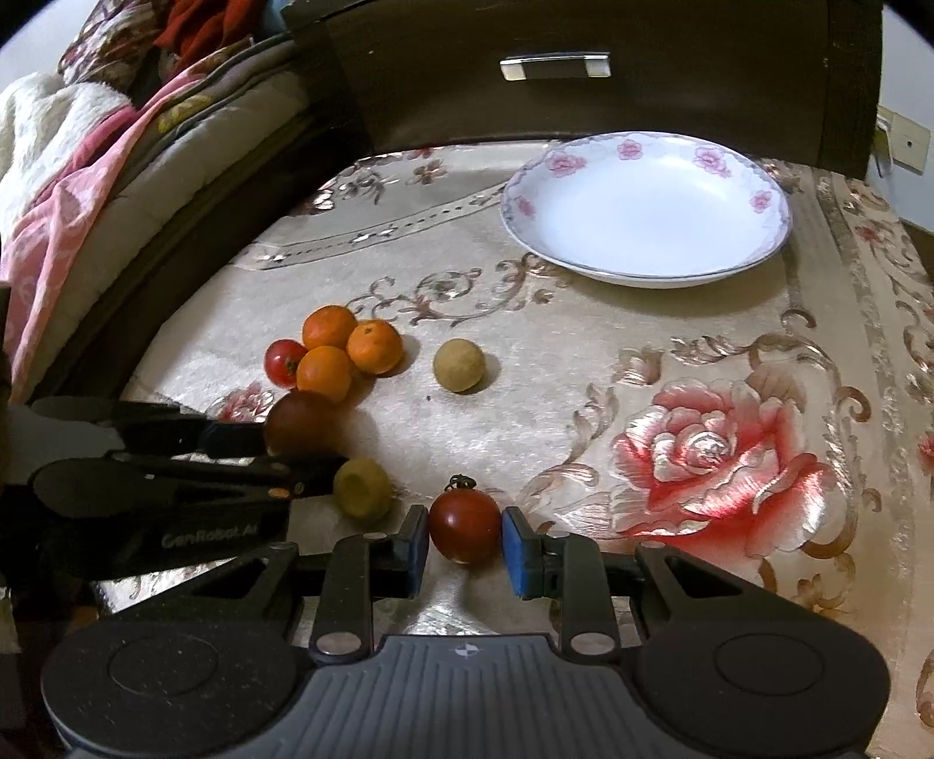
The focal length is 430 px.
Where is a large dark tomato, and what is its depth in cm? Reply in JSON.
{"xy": [465, 523], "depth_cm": 13.6}
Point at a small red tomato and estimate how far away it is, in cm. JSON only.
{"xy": [283, 357], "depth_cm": 23.3}
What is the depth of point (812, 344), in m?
0.167
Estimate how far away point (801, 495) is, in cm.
13.5
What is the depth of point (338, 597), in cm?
6.8
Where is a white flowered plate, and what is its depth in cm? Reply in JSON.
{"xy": [640, 209], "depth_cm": 24.9}
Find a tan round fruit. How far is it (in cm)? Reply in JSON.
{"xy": [459, 365], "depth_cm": 20.4}
